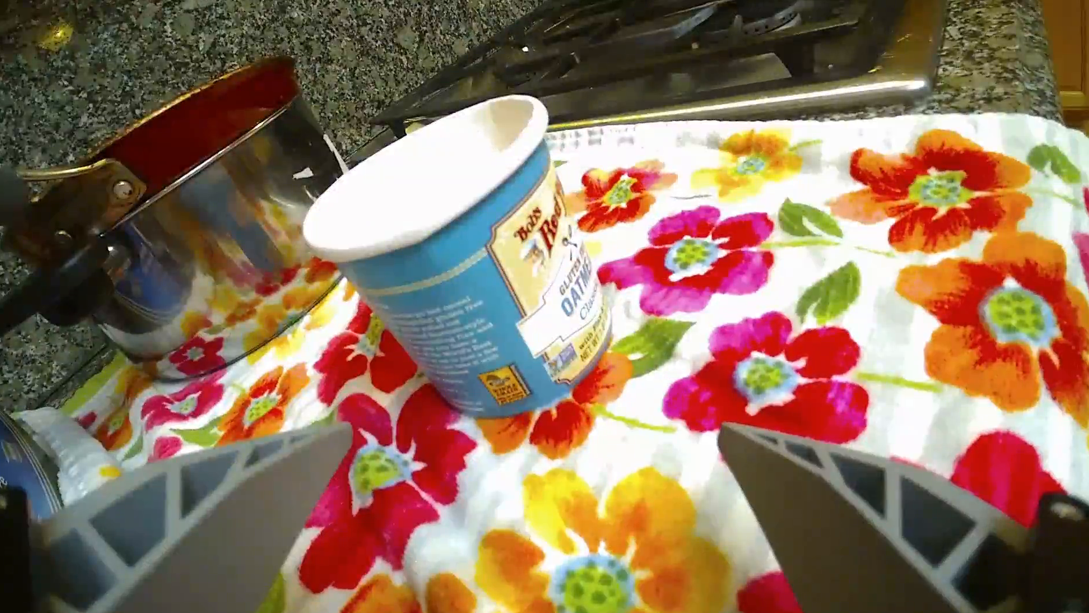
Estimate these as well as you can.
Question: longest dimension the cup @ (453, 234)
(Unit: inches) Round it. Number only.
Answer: 4

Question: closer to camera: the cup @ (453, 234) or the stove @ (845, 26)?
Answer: cup

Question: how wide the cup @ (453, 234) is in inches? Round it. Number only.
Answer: 3

